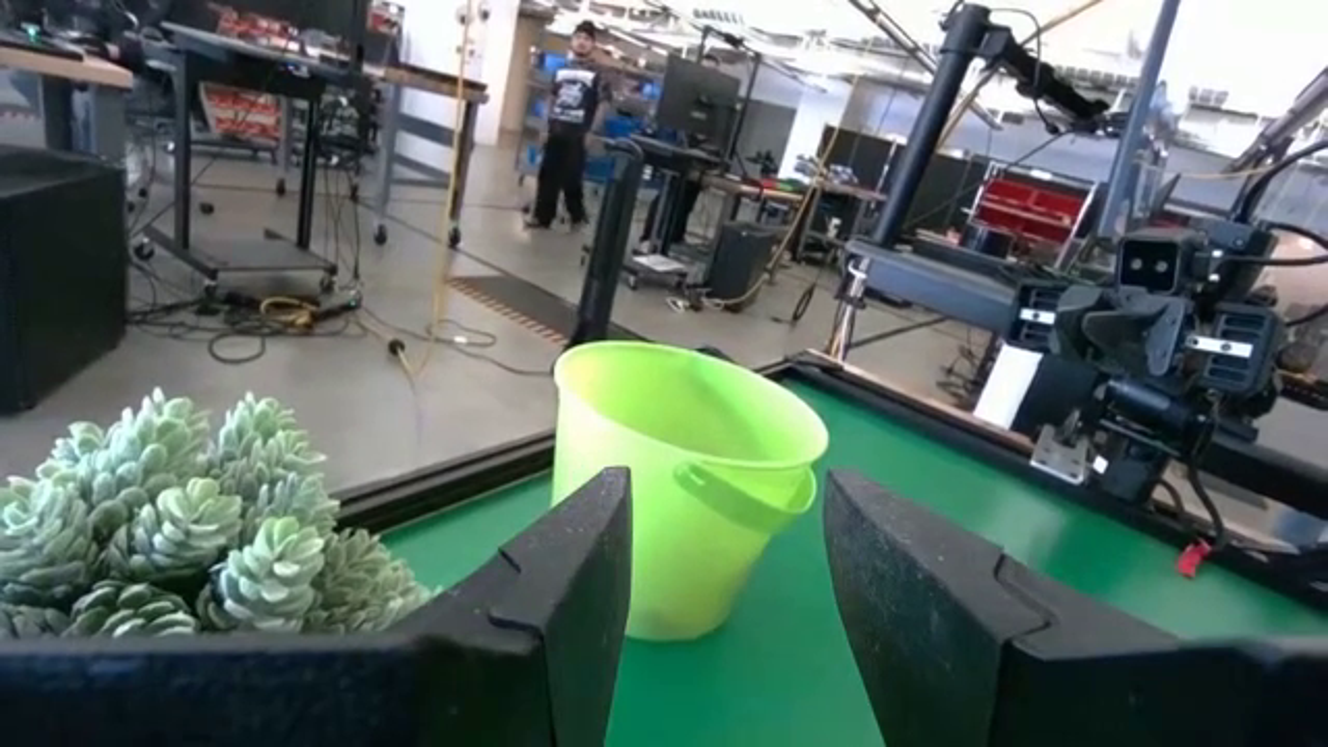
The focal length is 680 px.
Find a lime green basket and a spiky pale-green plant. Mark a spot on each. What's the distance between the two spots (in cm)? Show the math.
Lime green basket: at (671, 413), depth ≈ 42.9 cm
Spiky pale-green plant: at (256, 598), depth ≈ 13.8 cm
Gap across the image ≈ 9.0 cm
Depth gap = 42.9 - 13.8 = 29.1 cm
Straight-line distance = √(gap across the image² + depth gap²) = √(9.0² + 29.1²) = 30.5 cm
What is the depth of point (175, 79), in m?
2.394
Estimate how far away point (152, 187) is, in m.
3.218
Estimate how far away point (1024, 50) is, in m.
1.110
